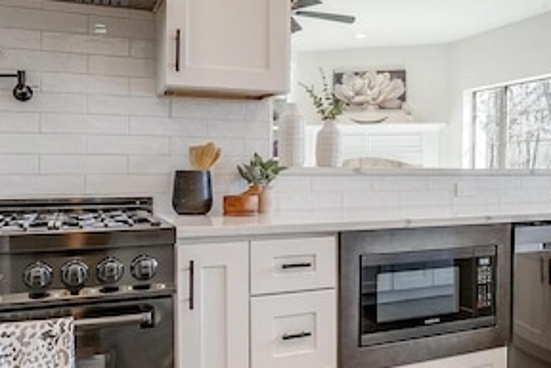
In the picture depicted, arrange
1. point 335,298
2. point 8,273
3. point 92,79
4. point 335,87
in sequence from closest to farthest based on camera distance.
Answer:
point 8,273 < point 335,298 < point 92,79 < point 335,87

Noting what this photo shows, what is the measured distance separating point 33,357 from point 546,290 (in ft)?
6.16

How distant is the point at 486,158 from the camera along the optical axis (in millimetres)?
6963

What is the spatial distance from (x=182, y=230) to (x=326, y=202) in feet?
3.12

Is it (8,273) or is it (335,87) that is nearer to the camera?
(8,273)

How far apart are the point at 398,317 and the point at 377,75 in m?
5.64

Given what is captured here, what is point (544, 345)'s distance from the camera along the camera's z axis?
7.72 feet

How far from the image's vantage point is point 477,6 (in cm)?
566

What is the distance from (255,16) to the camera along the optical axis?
91.0 inches

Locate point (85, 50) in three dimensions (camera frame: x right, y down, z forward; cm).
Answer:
(-69, -51, 243)

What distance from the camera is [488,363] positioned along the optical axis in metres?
2.28

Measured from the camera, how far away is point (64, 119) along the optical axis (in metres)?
2.42

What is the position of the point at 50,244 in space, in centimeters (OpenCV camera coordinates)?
(-59, 16, 177)

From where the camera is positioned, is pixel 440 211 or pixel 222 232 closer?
pixel 222 232

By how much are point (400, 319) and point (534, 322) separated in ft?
2.13

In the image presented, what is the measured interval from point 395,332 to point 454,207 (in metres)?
0.77

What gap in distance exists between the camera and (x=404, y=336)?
216 cm

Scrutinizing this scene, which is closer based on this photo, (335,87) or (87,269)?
(87,269)

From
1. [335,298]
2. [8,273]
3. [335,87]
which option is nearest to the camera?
[8,273]

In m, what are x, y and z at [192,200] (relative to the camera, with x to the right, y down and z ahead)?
(-0.30, 0.06, 2.38)

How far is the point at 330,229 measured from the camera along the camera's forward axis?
6.71 ft

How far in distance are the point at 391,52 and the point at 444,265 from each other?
19.2ft

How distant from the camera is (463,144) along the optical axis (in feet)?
23.5
